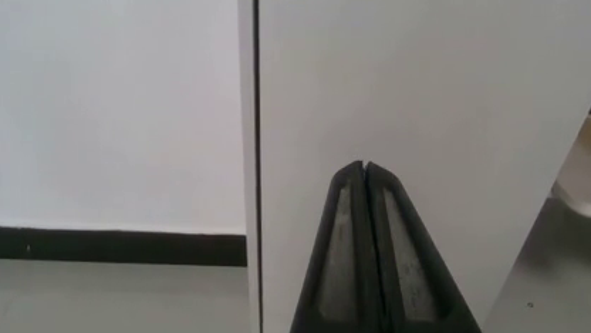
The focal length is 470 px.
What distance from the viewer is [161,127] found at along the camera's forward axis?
1.438 feet

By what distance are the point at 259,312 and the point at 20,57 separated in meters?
0.292

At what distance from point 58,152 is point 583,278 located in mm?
512

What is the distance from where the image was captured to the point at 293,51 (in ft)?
0.652

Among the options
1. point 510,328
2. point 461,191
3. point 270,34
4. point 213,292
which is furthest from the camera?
point 213,292

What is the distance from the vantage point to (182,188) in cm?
47.7

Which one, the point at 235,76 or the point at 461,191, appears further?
the point at 235,76

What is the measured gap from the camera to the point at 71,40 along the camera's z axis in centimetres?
39.6

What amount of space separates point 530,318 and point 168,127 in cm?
36.6

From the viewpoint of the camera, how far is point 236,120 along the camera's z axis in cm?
43.2

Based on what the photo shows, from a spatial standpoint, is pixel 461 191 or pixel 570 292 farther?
pixel 570 292

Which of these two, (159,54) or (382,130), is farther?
(159,54)

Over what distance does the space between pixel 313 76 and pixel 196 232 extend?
1.122 ft

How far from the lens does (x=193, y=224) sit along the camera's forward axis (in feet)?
1.649

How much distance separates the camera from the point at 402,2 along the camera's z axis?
18.8 centimetres

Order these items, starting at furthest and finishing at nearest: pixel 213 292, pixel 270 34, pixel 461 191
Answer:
pixel 213 292
pixel 461 191
pixel 270 34

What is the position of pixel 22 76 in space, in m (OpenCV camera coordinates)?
(-0.230, -0.075, 0.415)

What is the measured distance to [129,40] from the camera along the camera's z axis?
1.291 feet

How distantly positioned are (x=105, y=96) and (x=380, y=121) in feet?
0.953

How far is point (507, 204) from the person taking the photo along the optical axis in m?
0.253

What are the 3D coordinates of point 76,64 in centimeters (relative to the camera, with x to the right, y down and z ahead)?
(-18.2, -8.4, 40.8)

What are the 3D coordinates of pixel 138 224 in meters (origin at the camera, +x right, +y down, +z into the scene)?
(-0.166, 0.062, 0.504)
